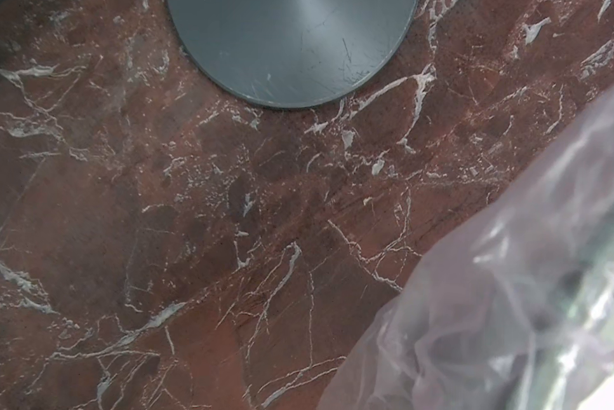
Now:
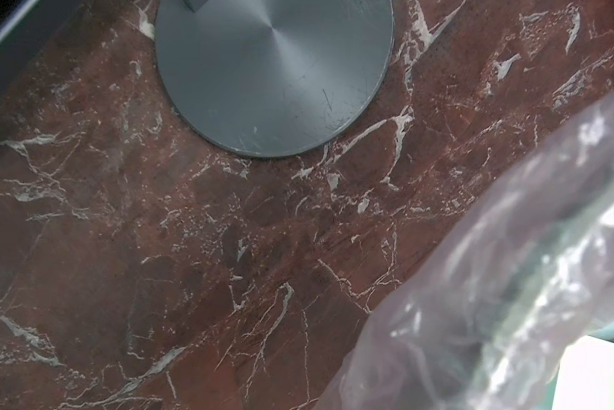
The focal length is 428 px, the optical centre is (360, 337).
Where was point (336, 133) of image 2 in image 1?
[354, 87]
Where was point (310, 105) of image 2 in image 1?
[328, 55]
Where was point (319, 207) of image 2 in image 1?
[332, 165]
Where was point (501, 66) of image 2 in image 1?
[530, 29]
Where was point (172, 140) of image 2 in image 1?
[179, 82]
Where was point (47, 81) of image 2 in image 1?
[46, 7]
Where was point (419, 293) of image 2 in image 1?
[510, 214]
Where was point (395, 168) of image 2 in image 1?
[413, 130]
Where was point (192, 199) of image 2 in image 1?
[198, 148]
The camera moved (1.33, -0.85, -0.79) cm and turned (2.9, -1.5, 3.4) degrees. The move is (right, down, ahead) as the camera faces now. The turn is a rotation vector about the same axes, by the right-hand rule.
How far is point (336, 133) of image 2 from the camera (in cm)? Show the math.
Match in image 1: (354, 87)
Lens distortion: small, but non-square pixels can throw off triangulation
Depth: about 34.2 cm
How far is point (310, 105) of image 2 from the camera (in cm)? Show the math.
Match in image 1: (328, 55)
Lens distortion: small, but non-square pixels can throw off triangulation
Depth: about 34.6 cm
